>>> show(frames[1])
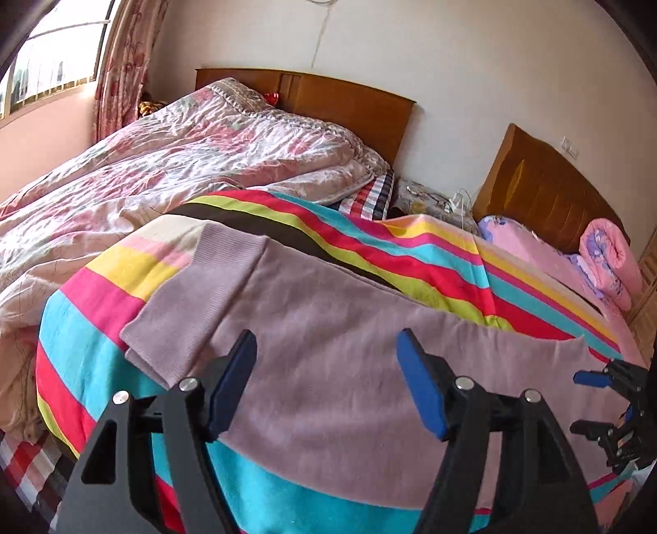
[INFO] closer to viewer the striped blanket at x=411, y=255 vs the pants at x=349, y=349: the pants
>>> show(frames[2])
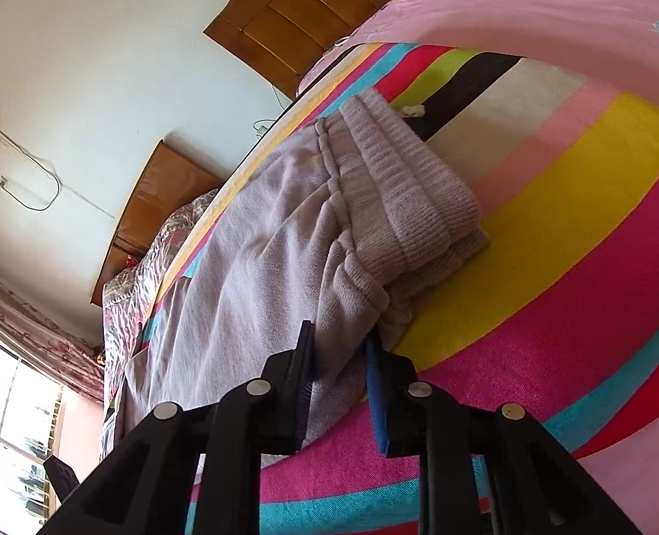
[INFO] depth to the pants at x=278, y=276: 0.159 m
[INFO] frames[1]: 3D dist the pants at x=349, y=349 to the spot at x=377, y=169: 1.277 m
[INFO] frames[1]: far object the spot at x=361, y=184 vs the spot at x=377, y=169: the spot at x=377, y=169
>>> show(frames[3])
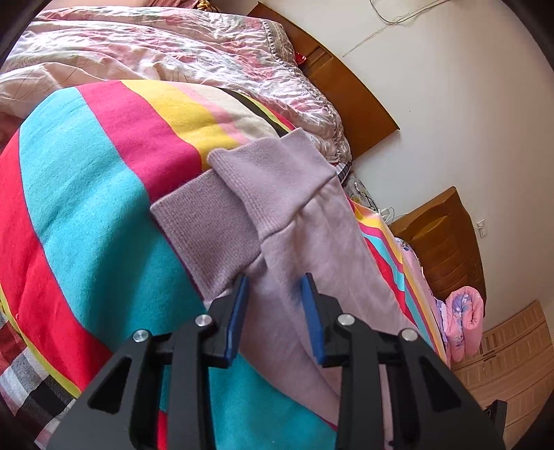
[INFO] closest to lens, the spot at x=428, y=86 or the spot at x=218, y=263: the spot at x=218, y=263
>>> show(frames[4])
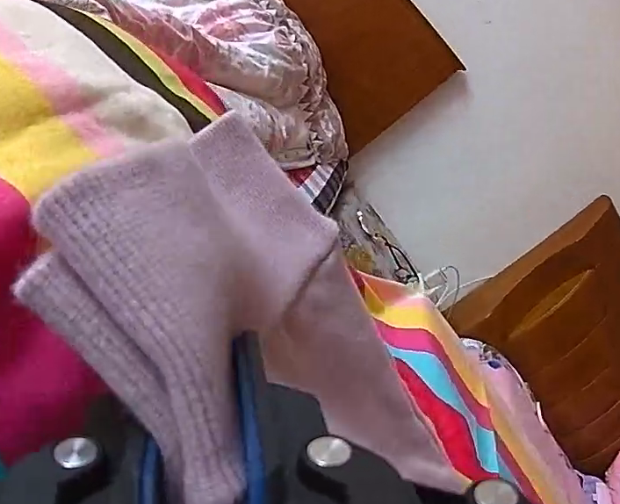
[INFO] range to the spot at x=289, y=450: 0.082 m
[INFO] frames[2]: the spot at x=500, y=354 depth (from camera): 0.096 m
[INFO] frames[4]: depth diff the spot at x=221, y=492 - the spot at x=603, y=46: -1.376 m
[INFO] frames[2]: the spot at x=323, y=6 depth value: 1.034 m
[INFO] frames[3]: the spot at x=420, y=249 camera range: 1.429 m
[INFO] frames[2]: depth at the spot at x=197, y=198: 1.626 m
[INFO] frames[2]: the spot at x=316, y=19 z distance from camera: 1.074 m
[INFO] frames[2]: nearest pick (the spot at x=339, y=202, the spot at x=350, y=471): the spot at x=350, y=471
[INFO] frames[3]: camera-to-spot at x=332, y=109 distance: 1.197 m
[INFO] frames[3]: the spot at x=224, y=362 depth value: 0.064 m
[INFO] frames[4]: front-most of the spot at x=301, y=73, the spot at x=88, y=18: the spot at x=88, y=18
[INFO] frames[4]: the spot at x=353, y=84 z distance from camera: 1.561 m
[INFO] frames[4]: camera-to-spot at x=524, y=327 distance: 1.660 m
